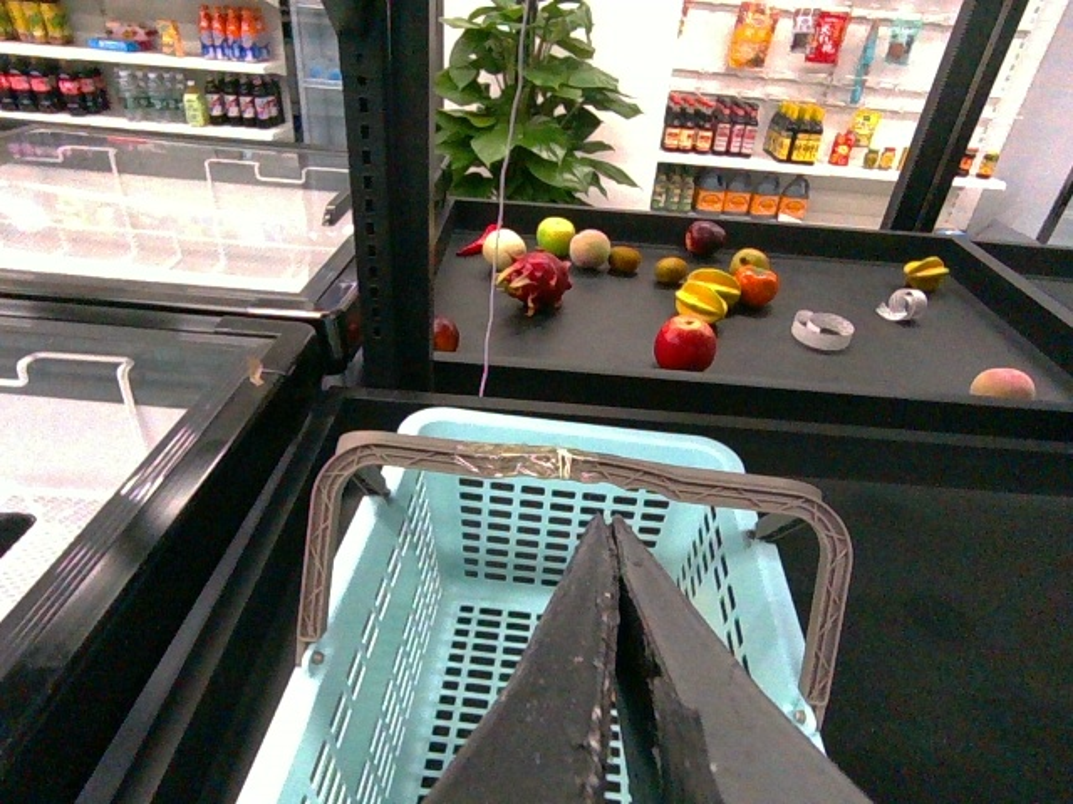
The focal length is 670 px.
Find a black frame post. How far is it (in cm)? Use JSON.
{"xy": [956, 126], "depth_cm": 168.9}
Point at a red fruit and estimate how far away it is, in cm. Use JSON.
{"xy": [683, 347], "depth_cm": 103.9}
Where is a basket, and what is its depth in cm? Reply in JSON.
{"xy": [448, 565], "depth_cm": 64.8}
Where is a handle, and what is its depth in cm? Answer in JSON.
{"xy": [366, 451], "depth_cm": 35.5}
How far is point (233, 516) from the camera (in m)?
0.60
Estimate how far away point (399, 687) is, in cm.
51.7
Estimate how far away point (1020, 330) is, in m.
1.29
